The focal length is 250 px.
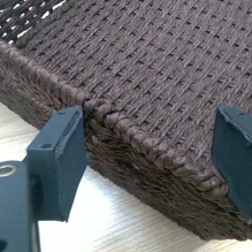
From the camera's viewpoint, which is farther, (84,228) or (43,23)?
(43,23)

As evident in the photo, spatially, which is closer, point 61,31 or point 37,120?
point 37,120

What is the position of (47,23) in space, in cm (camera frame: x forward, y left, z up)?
(27.3, 8.5, 11.1)

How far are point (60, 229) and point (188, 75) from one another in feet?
0.573

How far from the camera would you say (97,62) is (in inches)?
9.71

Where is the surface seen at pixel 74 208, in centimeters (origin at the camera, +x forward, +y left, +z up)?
(19.9, 4.1, -6.6)

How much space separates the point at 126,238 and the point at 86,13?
0.235m

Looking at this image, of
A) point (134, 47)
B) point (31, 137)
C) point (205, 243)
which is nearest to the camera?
point (205, 243)

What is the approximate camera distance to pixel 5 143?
0.224 metres

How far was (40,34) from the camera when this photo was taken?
0.874 feet

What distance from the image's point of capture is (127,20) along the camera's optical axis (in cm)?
27.3

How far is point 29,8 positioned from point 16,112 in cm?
11.2

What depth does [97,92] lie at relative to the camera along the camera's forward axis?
9.14 inches

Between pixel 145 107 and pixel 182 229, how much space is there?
0.105 metres

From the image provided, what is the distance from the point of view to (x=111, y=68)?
0.799 feet

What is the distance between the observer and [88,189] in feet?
0.672

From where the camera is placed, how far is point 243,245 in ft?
0.600

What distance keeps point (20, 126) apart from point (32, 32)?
104 mm

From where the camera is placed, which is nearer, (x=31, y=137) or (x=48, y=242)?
(x=48, y=242)

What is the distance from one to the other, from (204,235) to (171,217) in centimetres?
2.6

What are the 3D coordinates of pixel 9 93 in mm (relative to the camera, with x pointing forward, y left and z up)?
(192, 88, 24)

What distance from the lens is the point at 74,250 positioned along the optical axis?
0.612 feet

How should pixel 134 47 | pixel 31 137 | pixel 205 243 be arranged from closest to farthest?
pixel 205 243
pixel 31 137
pixel 134 47
